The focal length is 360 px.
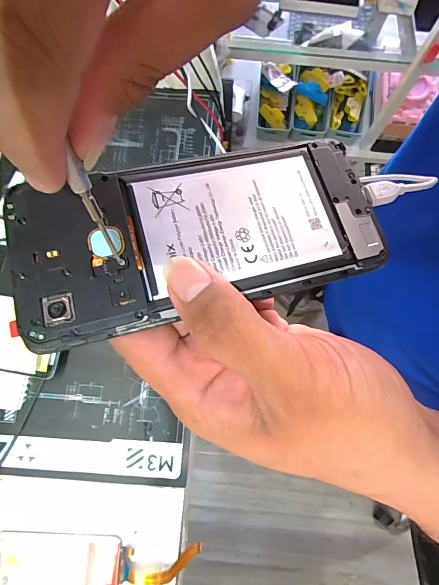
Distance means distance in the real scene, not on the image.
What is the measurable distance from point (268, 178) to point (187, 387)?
0.334ft

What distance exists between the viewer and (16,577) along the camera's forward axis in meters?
0.471

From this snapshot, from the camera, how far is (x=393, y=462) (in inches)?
5.10

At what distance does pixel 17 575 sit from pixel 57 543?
5.5 cm

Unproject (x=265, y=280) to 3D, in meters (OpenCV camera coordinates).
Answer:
(0.020, -0.005, 0.155)

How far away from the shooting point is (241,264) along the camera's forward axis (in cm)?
15.5

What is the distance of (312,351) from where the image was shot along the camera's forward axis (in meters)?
0.122

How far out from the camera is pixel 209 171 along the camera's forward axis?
0.166 metres

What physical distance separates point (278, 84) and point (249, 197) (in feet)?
3.393

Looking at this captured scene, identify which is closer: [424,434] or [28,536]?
[424,434]

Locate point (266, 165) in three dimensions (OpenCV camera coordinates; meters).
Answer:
(0.023, -0.061, 0.172)

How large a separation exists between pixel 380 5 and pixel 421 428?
1028 millimetres

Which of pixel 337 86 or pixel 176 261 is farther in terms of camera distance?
pixel 337 86

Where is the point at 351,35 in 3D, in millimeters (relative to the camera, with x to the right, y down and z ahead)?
(389, -761, 1021)

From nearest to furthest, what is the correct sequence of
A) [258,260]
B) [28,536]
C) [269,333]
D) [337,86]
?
[269,333] → [258,260] → [28,536] → [337,86]

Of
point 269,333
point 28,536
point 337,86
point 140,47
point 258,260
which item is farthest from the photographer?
point 337,86

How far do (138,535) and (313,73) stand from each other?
1137mm

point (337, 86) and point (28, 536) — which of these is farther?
point (337, 86)

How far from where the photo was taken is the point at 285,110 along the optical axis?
41.08 inches

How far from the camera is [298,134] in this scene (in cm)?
103.8

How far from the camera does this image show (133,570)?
46.6 cm

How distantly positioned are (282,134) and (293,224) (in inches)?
39.35

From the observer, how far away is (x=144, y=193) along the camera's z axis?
15.9cm
